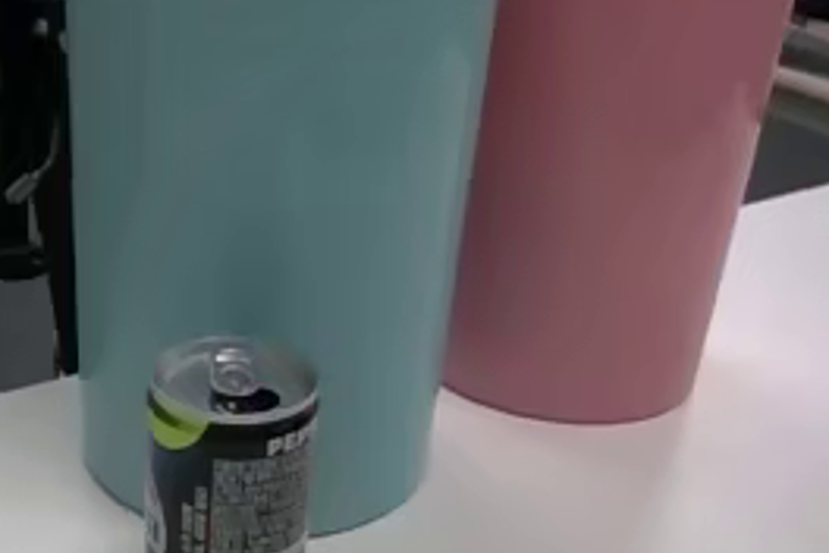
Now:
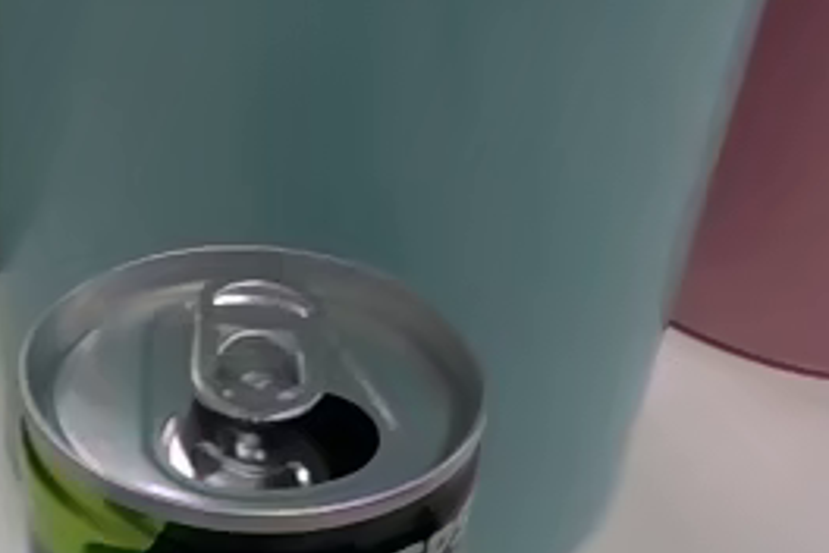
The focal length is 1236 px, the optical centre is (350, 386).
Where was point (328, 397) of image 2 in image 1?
[260, 388]
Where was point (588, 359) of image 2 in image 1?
[388, 395]
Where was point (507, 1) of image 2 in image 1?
[328, 235]
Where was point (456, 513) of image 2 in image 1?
[308, 425]
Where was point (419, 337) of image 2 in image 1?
[294, 367]
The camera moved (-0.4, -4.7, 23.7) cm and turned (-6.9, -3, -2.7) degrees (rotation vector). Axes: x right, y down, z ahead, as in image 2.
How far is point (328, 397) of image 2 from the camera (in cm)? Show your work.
In image 1: (260, 388)
Lens distortion: small
With the camera's turn undone = (260, 388) rotated by (6.9, 3, 2.7) degrees = (328, 236)
Parallax in y = 236 - 397 = -161 px
Pixels from centre = 236 - 386 = -150 px
Depth = (focal length * move down - pixels from centre * move ahead) / parallax = (1236 * (-4.7) - (-150) * 23.7) / (-161) = (-5809.2 - (-3555)) / (-161) = -2254.2 / (-161) = 14.0 cm
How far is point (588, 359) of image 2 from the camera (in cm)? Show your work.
In image 1: (388, 395)
Lens distortion: small
With the camera's turn undone = (388, 395) rotated by (6.9, 3, 2.7) degrees = (457, 249)
Parallax in x = 457 - 588 = -131 px
Pixels from centre = 457 - 350 = 107 px
Depth = (focal length * move right - pixels from centre * move ahead) / parallax = (1236 * (-0.4) - 107 * 23.7) / (-131) = (-494.4 - 2535.9) / (-131) = -3030.3 / (-131) = 23.1 cm
